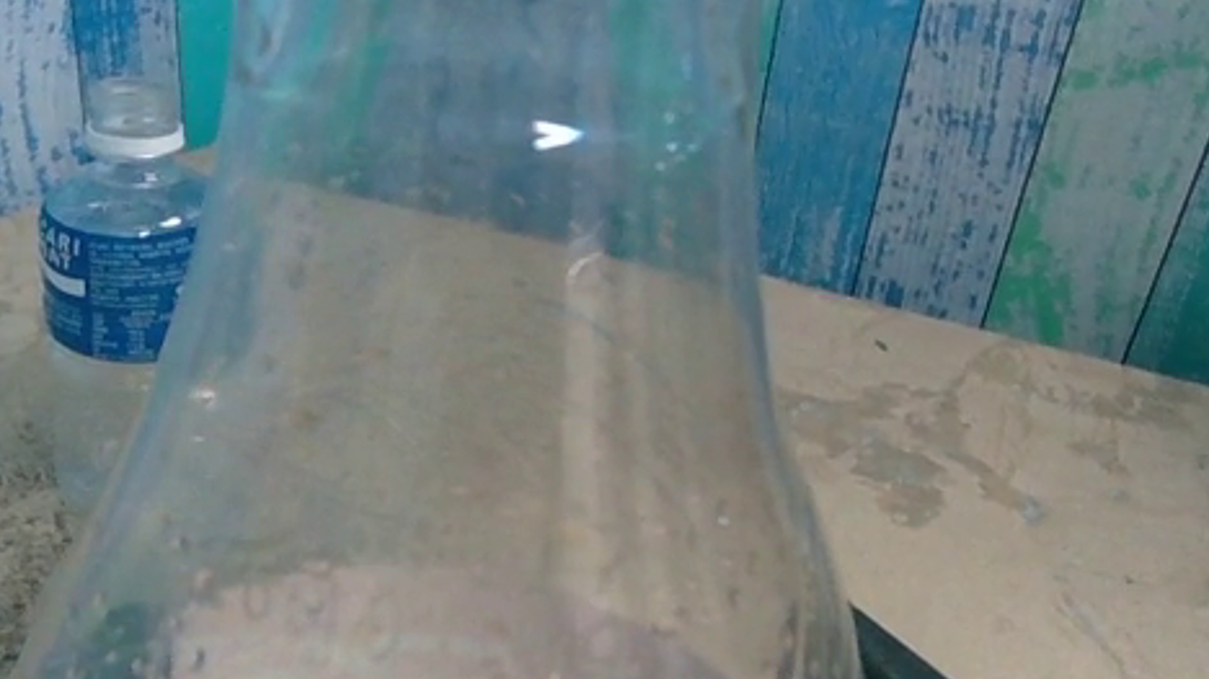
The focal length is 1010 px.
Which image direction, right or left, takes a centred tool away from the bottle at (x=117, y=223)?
right
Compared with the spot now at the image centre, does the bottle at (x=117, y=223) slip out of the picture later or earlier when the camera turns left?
later
